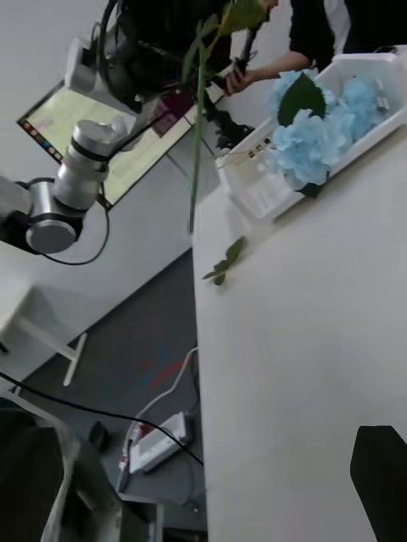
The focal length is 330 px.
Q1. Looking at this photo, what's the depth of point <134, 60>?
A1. 34.2cm

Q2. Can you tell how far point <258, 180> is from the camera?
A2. 88.7cm

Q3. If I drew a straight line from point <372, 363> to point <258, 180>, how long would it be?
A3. 62.7cm

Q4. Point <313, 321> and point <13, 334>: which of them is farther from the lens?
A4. Point <13, 334>

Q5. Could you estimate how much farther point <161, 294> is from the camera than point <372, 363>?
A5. 237.9cm

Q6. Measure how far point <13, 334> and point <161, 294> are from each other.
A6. 156.5cm

